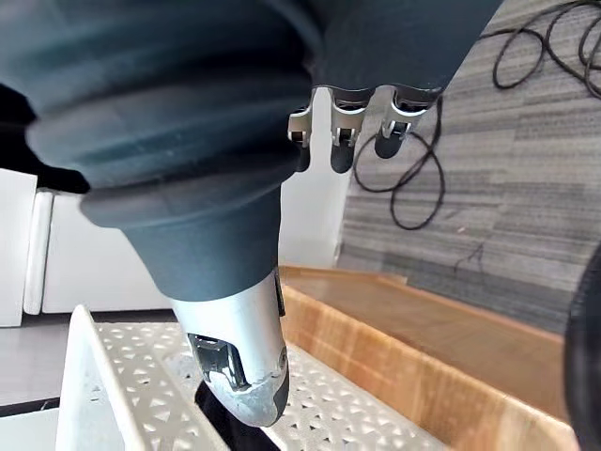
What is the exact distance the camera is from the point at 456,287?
22.56 inches

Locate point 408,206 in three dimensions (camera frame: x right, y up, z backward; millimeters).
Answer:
(278, 73, -680)

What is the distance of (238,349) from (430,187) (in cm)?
67.4

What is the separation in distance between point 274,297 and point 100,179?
1.88 inches

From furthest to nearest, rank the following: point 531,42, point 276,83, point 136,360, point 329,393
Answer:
point 531,42
point 329,393
point 136,360
point 276,83

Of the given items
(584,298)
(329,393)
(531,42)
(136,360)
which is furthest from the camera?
(531,42)

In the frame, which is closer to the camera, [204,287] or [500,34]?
[204,287]

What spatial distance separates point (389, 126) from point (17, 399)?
37.0 cm

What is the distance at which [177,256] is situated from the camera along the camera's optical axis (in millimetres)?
61

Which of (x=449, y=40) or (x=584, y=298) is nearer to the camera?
(x=449, y=40)

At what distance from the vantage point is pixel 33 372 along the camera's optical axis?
285 mm

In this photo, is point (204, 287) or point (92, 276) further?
point (92, 276)

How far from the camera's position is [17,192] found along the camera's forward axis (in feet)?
1.152

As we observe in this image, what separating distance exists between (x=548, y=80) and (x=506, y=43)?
12.8 cm

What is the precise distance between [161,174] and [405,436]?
8.00 inches

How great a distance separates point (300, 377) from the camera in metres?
0.212

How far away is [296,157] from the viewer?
0.209ft

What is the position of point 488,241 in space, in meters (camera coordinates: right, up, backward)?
(0.376, -0.008, -0.543)

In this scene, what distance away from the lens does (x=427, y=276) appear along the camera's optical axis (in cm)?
62.0

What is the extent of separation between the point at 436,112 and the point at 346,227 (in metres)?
0.353

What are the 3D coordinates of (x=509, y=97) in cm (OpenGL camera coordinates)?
(42.3, 27.2, -54.9)

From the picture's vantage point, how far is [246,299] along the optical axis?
0.069 metres

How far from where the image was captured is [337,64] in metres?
0.076
